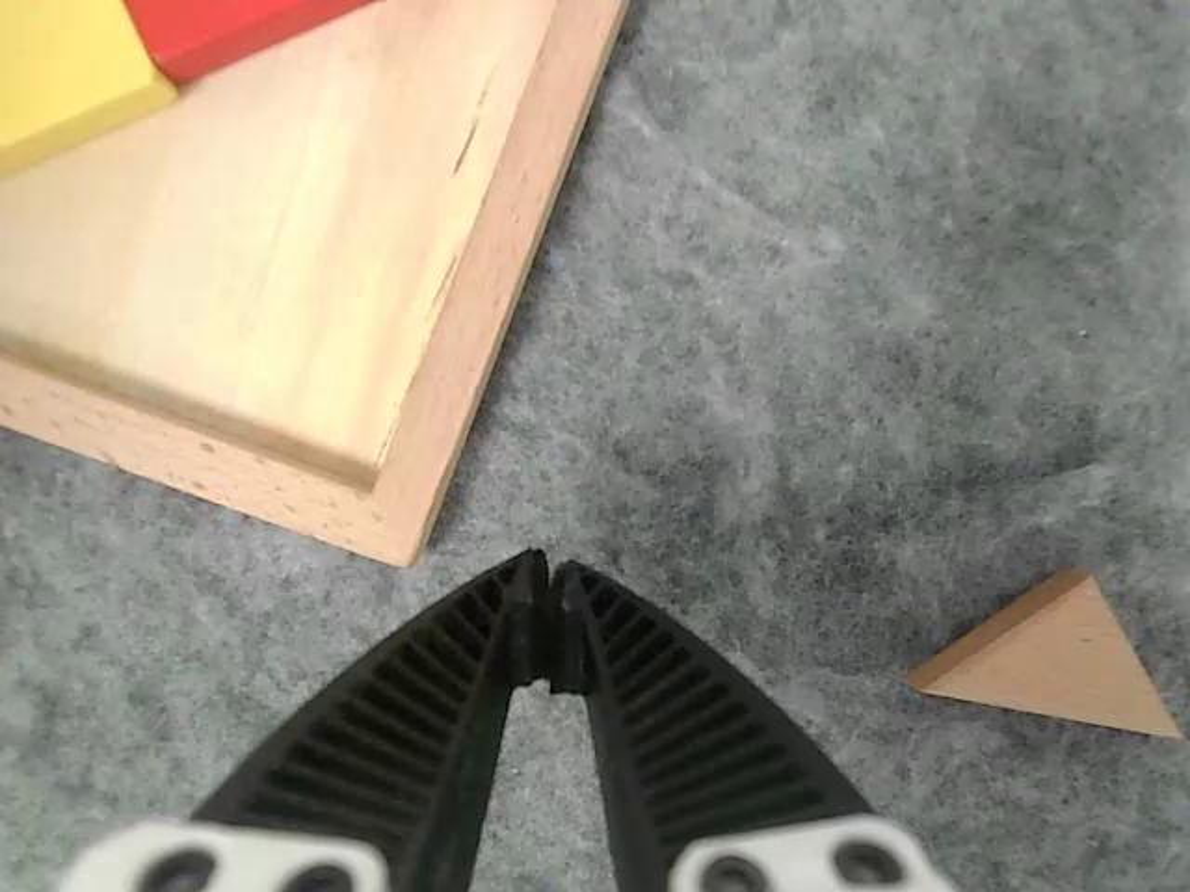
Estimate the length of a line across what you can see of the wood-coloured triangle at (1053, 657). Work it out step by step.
Real span ≈ 2.4 cm
Opposite edges: (1043, 714), (1070, 571)
Span in the image = √((1070 - 1043)² + (714 - 571)²) = 146 px
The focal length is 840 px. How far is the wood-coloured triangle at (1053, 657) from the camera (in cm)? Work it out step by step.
Distance from the camera = focal length × real span / span in the image = 840 × 2.4 / 146 = 13.8 cm
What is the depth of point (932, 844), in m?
0.147
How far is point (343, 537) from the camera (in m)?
0.131
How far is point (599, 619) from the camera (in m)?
0.112
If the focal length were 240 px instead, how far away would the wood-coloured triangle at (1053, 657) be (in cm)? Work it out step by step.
Distance from the camera = focal length × real span / span in the image = 240 × 2.4 / 146 = 3.9 cm
